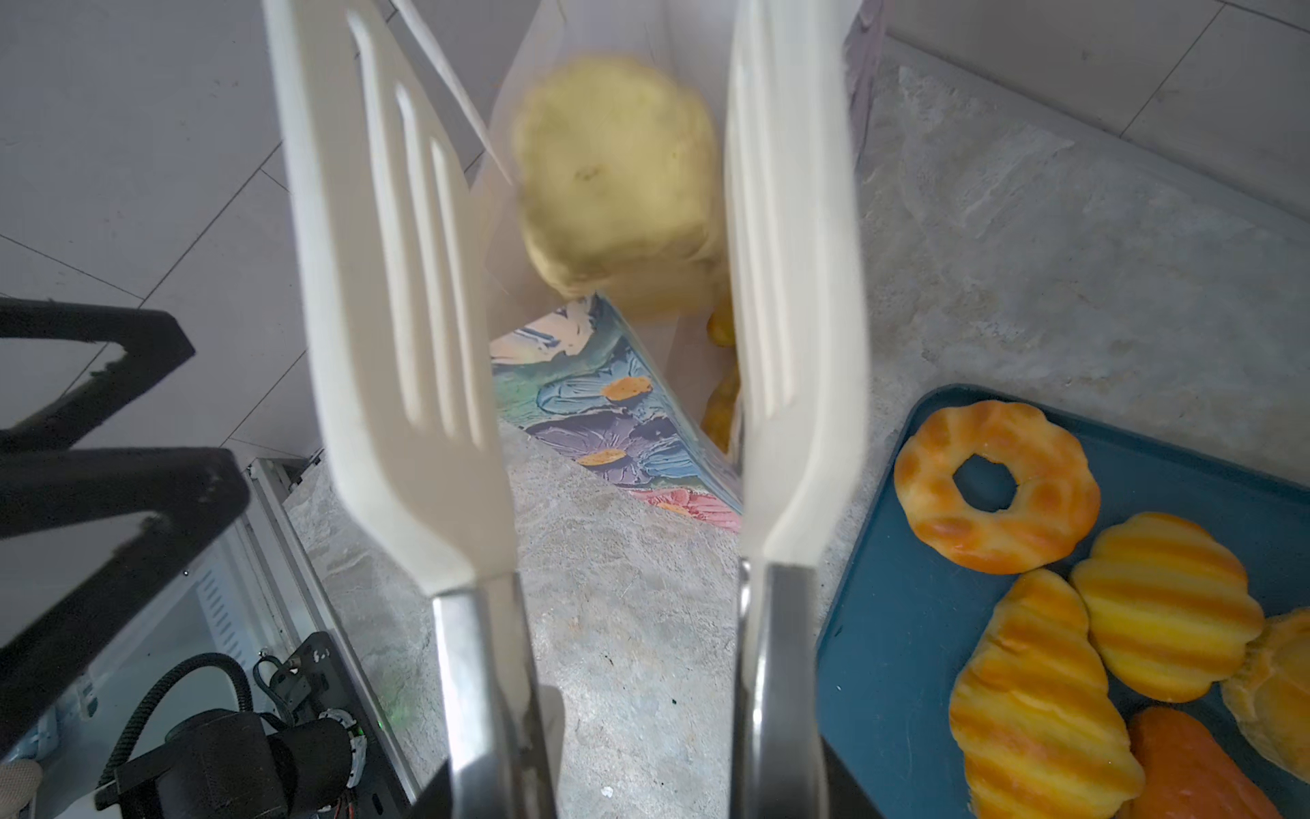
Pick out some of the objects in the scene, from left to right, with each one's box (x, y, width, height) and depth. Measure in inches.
1. blue tray: [818, 386, 492, 433]; 12.0 in
2. striped round bread: [894, 401, 206, 173]; 10.8 in
3. yellow round bread: [949, 569, 195, 250]; 9.4 in

